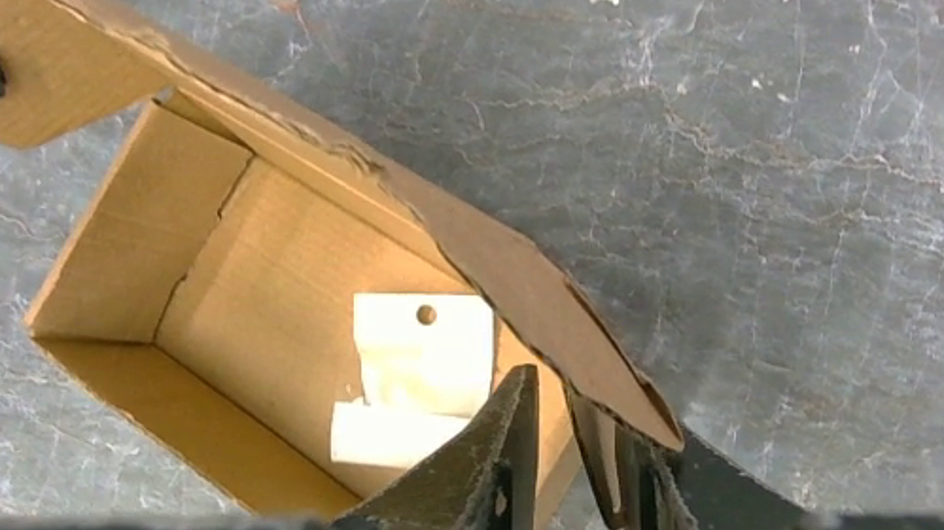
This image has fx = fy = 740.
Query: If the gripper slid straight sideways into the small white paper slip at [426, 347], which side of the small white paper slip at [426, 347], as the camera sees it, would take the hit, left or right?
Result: Right.
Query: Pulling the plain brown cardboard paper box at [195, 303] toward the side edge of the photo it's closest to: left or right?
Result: Left.
